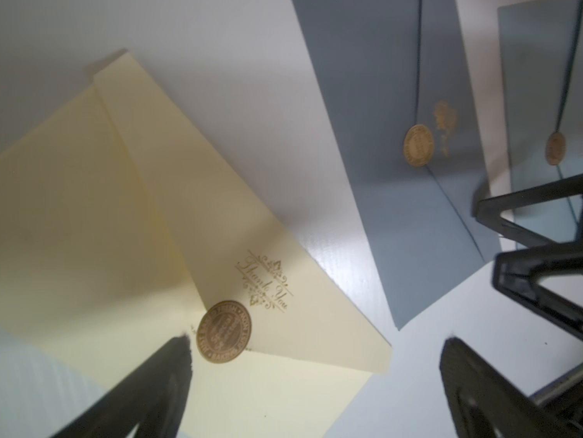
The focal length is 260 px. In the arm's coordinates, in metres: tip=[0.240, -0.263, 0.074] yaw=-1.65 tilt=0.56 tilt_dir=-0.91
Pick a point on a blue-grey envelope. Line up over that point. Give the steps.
Blue-grey envelope: at (380, 23)
Where the gripper would land: (273, 287)
Offset right in the picture: about 0.065 m
Offset up in the picture: about 0.143 m
Picture right, in the arm's axes = (cos(yaw), sin(yaw)) = (cos(-1.65), sin(-1.65)) = (-0.079, -0.997)
Picture up, in the arm's axes = (-sin(yaw), cos(yaw)) = (0.997, -0.079)
Move = offset right * picture right + offset up * picture up = 0.065 * (-0.079, -0.997) + 0.143 * (0.997, -0.079) = (0.137, -0.076) m
Target = tip + move = (0.240, -0.263) + (0.137, -0.076) = (0.377, -0.339) m
Distance to move = sqrt(0.137^2 + (-0.076)^2) = 0.157 m
Lined up before moving (within 0.02 m)? 0.157 >= 0.02, so no
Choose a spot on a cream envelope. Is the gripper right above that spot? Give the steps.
Cream envelope: at (112, 209)
Where the gripper would land: (273, 287)
Offset right in the picture: about -0.073 m
Offset up in the picture: about 0.046 m
Picture right, in the arm's axes = (cos(yaw), sin(yaw)) = (cos(-1.65), sin(-1.65)) = (-0.079, -0.997)
Picture up, in the arm's axes = (-sin(yaw), cos(yaw)) = (0.997, -0.079)
Move = offset right * picture right + offset up * picture up = -0.073 * (-0.079, -0.997) + 0.046 * (0.997, -0.079) = (0.052, 0.069) m
Target = tip + move = (0.240, -0.263) + (0.052, 0.069) = (0.292, -0.194) m
Distance to move = sqrt(0.052^2 + 0.069^2) = 0.086 m
Lined up (within 0.02 m)? 0.086 >= 0.02, so no
